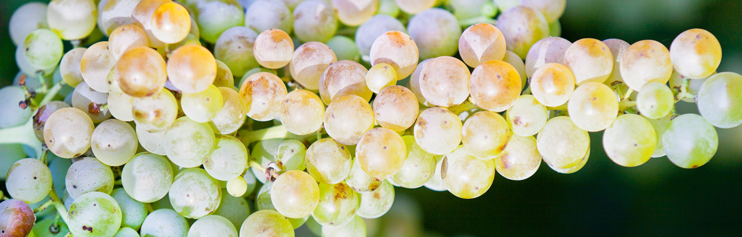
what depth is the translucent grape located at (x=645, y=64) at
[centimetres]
The range from the camera to the translucent grape located at (x=645, y=64) is 12.1cm.

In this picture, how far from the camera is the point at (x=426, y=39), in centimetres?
In camera coordinates, the point at (x=426, y=39) has a depth of 16.0cm.

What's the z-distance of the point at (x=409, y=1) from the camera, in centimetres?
Along the camera's viewing axis, the point at (x=409, y=1) is 17.2cm out.

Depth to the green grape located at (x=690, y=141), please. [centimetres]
The camera is separated from the green grape located at (x=690, y=141) by 11.9cm.

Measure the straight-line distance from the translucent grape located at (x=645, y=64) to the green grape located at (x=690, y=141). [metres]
A string stretched from the translucent grape located at (x=645, y=64) to the green grape located at (x=690, y=141) would measure 0.023m.

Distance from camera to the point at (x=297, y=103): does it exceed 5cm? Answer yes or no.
yes

